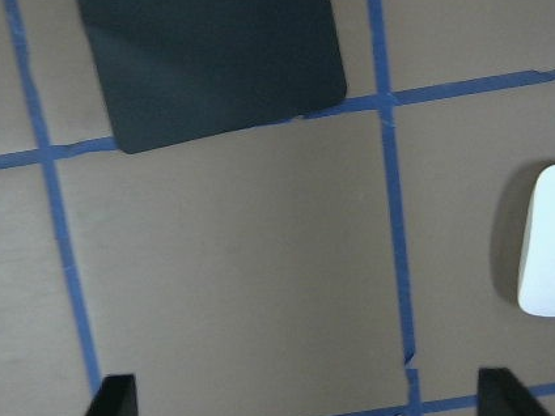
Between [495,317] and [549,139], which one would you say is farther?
[495,317]

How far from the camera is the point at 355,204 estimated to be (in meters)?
0.438

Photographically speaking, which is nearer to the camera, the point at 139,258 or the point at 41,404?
the point at 139,258

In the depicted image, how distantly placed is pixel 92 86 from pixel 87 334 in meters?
0.184

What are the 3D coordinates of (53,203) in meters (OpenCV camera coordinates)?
(-0.160, -0.003, 0.430)

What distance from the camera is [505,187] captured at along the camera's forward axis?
438 mm

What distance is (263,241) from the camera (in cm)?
44.3

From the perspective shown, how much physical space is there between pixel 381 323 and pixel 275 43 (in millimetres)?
220

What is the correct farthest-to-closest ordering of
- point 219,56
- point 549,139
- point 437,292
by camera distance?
1. point 437,292
2. point 549,139
3. point 219,56

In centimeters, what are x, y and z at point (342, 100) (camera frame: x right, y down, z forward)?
(4.4, -7.4, 41.6)

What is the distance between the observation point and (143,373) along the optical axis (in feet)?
1.537

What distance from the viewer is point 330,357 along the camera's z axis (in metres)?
0.470

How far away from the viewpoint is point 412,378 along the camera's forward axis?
477 mm

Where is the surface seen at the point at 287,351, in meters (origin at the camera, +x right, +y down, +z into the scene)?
(0.007, 0.108, 0.467)

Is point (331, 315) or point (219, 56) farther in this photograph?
point (331, 315)

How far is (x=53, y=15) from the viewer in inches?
15.51

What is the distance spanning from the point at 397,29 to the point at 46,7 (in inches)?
9.23

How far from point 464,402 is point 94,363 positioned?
11.18 inches

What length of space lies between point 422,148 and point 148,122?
0.191m

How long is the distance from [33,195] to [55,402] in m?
0.164

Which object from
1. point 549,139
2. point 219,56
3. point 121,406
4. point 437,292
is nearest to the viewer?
point 121,406

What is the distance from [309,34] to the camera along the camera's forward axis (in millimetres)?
402

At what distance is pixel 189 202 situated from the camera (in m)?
0.433
